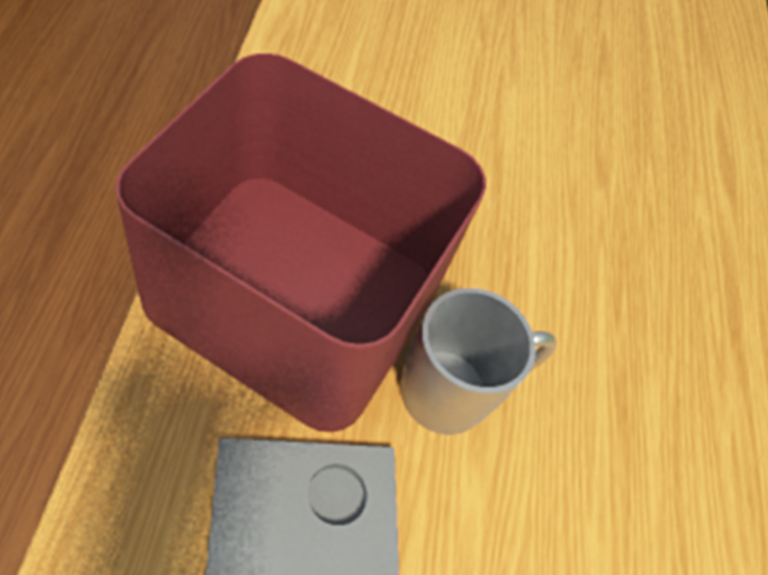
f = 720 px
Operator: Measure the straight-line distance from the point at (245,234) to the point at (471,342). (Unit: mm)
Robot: 197 mm.
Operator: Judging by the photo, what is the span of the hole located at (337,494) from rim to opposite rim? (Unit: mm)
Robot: 39 mm.
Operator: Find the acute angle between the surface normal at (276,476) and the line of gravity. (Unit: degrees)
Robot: 0°.
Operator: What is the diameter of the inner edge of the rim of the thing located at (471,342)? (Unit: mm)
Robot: 65 mm.
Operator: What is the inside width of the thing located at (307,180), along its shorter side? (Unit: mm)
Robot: 161 mm.
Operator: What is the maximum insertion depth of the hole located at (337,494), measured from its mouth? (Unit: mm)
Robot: 11 mm.
